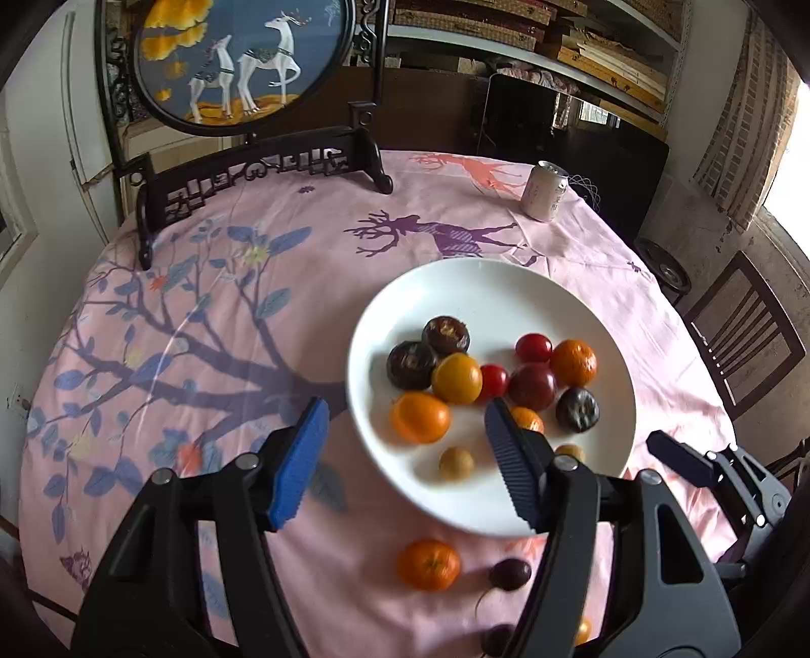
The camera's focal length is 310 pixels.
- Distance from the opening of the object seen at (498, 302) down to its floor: 1.1 in
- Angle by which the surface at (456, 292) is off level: 32°
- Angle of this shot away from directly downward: 38°
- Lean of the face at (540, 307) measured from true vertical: 57°
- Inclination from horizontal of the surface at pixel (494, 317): 5°
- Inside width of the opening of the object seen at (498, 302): 9.5 in
